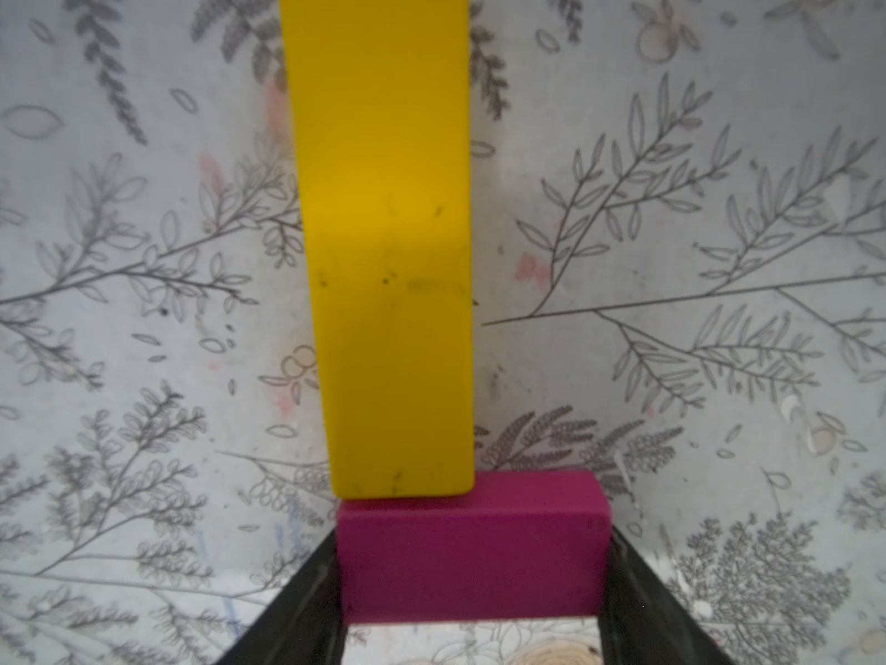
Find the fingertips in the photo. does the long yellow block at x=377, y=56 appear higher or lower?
higher

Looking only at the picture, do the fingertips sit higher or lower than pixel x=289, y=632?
higher

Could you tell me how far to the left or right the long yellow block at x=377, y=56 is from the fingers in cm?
1.6 cm left

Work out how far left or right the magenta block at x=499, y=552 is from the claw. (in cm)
0.5 cm right

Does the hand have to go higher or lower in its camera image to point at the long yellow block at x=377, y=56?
up

